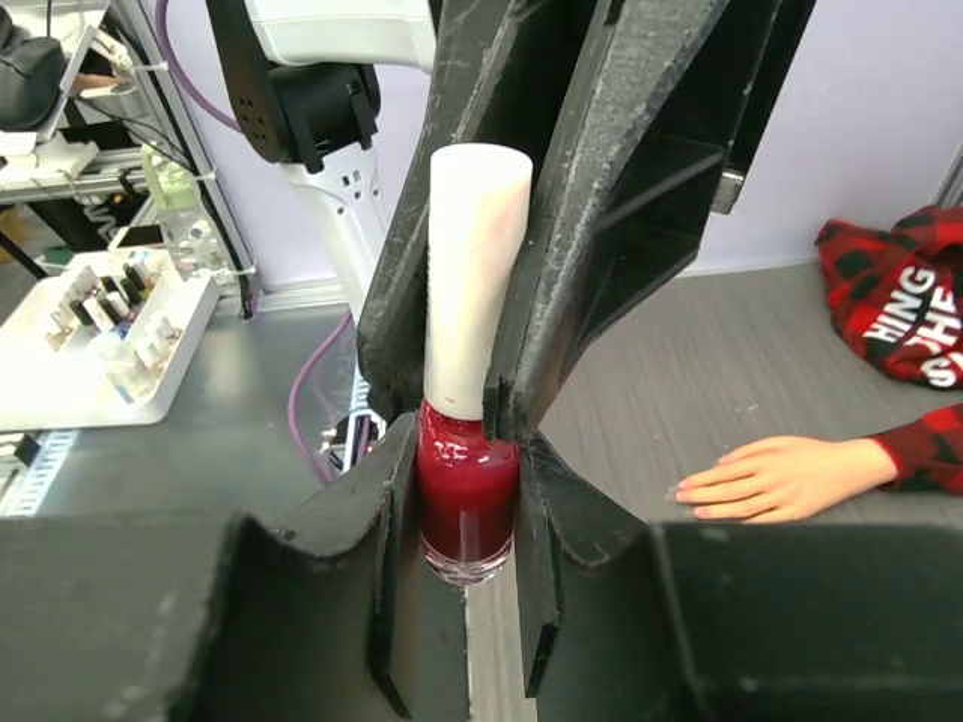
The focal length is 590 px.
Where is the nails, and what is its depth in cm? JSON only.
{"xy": [682, 489], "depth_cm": 58.3}
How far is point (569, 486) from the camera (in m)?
0.10
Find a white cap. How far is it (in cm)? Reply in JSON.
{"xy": [477, 269], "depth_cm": 8.8}
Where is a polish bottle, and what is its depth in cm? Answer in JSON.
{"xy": [464, 521], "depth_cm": 11.2}
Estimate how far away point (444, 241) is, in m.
0.09
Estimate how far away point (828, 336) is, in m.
0.72
